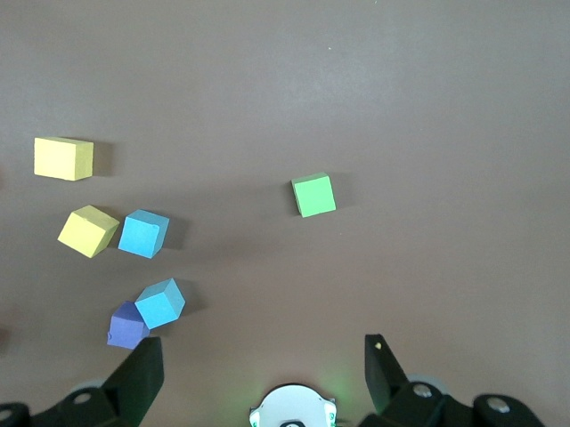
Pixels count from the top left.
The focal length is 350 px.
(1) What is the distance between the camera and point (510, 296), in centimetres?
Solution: 69.7 centimetres
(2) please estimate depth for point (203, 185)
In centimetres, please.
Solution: 62.3 centimetres
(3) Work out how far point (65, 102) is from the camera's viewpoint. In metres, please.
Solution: 0.581 metres
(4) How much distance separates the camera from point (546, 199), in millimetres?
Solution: 648 millimetres
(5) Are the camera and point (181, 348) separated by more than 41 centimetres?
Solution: Yes
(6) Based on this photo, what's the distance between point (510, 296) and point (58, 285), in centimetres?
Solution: 90.1 centimetres
